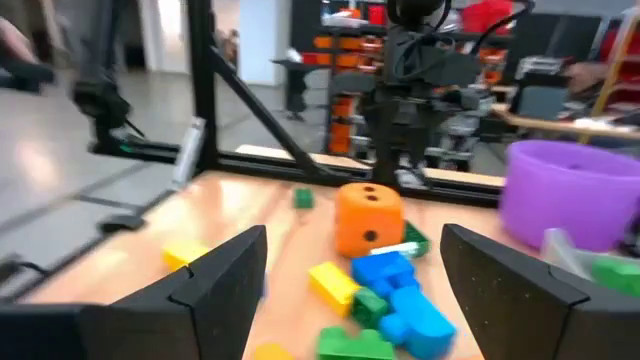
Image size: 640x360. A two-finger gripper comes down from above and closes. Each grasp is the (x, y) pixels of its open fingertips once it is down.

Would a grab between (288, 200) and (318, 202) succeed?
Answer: Yes

